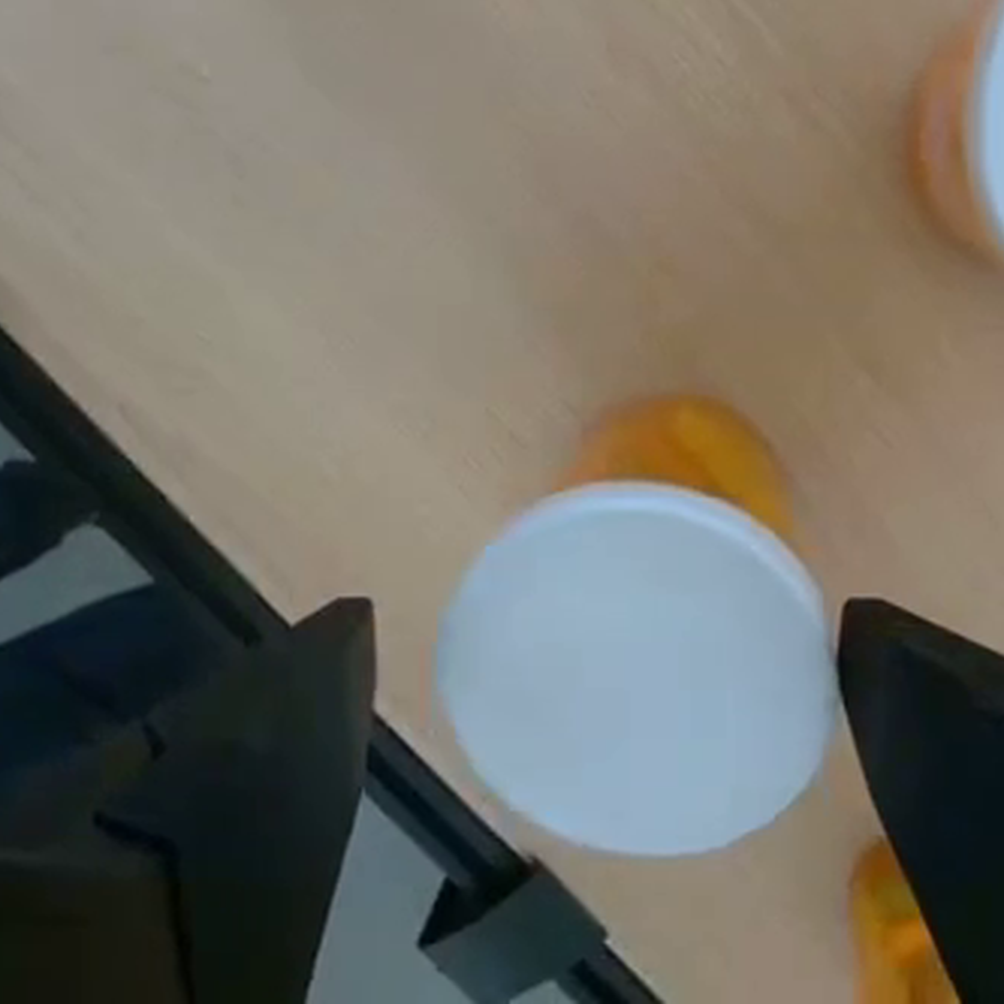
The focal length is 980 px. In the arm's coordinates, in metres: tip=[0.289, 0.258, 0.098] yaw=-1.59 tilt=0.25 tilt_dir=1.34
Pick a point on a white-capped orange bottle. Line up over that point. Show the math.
White-capped orange bottle: pixel (631, 667)
Where the gripper would land: (620, 635)
Gap right in the image ≈ 0.003 m
Gap up in the image ≈ 0.005 m (measured parallel to the ground, though from here the point appears below the landing spot)
Image right, in the arm's axes = (cos(yaw), sin(yaw)) = (cos(-1.59), sin(-1.59)) = (-0.019, -1.000)
Image up, in the arm's axes = (-sin(yaw), cos(yaw)) = (1.000, -0.019)
Move = gap right * image right + gap up * image up = 0.003 * (-0.019, -1.000) + 0.005 * (1.000, -0.019) = (0.005, -0.003) m
Target = tip + move = (0.289, 0.258) + (0.005, -0.003) = (0.294, 0.255) m
Distance to move = sqrt(0.005^2 + (-0.003)^2) = 0.006 m
Already lined up (within 0.02 m)? 0.006 < 0.02, so yes
